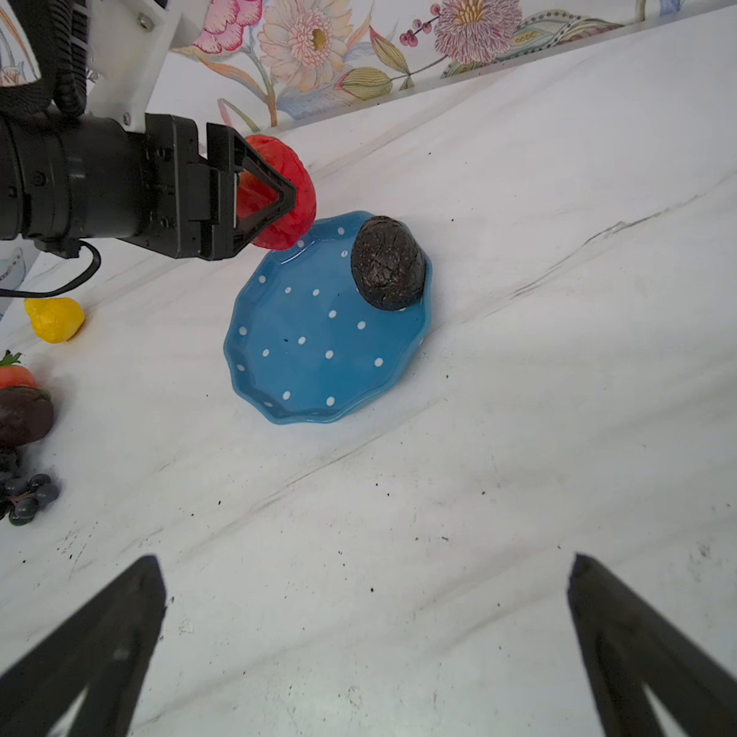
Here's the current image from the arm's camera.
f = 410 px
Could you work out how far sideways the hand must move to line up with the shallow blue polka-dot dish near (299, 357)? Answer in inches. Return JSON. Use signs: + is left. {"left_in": 2}
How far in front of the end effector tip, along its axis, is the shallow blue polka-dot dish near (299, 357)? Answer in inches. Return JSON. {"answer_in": 10}
